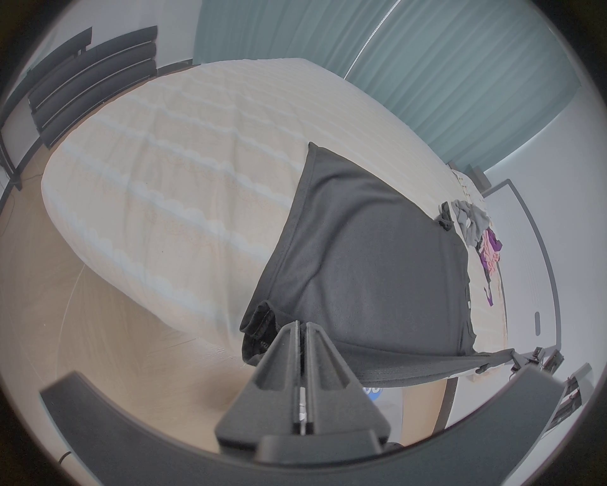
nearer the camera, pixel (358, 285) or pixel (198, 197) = pixel (198, 197)
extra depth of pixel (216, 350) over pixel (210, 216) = 27.7 centimetres
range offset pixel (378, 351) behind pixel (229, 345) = 3.3 centimetres
